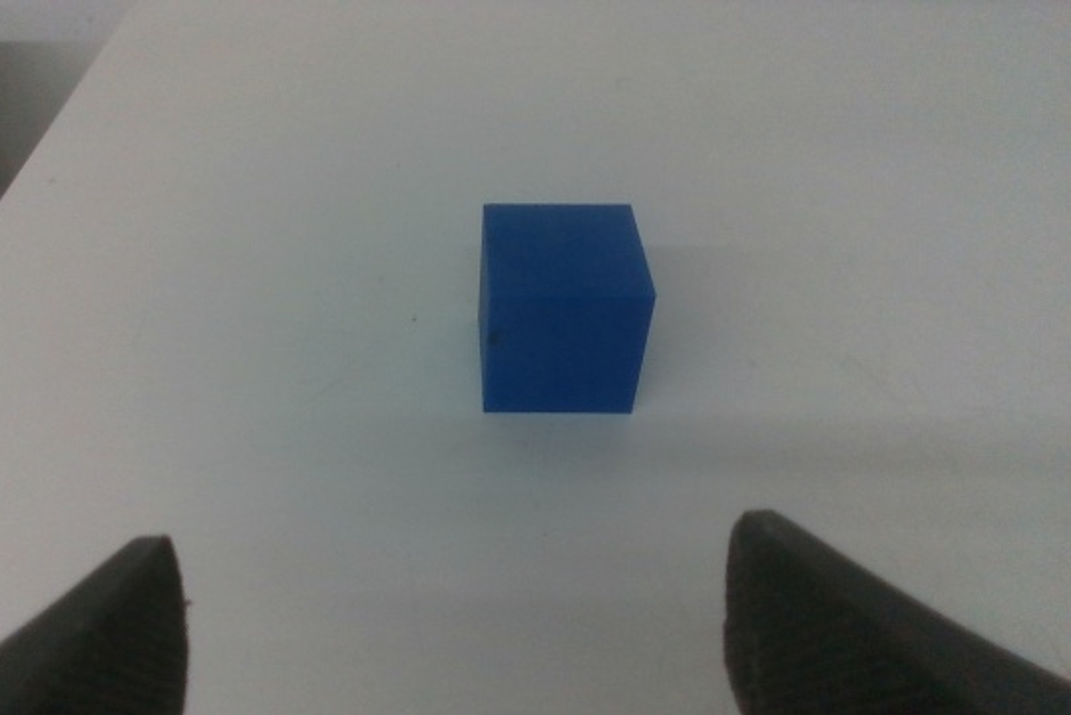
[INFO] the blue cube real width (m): 0.050
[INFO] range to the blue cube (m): 0.259
